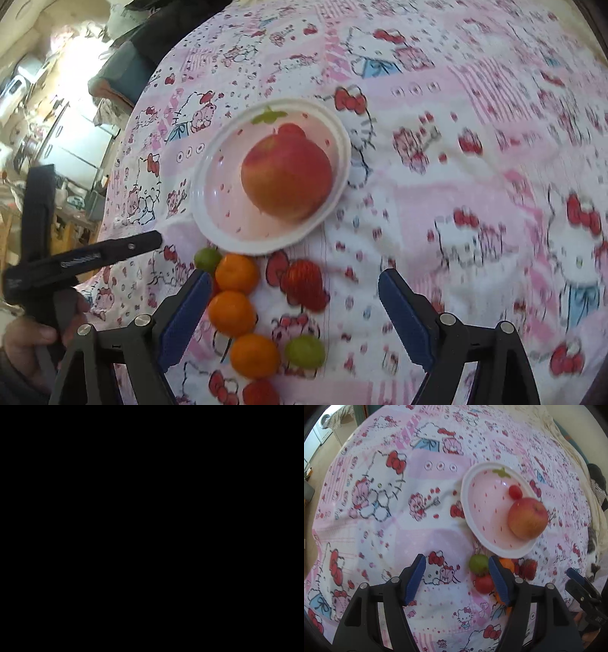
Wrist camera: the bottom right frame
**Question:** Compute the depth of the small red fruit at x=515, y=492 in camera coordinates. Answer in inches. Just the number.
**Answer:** 8.8

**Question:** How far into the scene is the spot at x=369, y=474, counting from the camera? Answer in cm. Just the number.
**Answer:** 14.6

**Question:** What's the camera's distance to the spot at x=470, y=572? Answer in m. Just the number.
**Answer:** 0.177

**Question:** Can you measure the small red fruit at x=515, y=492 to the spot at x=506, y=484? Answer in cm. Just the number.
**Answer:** 3.0

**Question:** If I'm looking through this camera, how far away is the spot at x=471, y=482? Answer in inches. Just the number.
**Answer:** 7.8

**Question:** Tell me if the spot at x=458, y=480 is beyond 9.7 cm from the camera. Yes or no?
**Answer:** yes

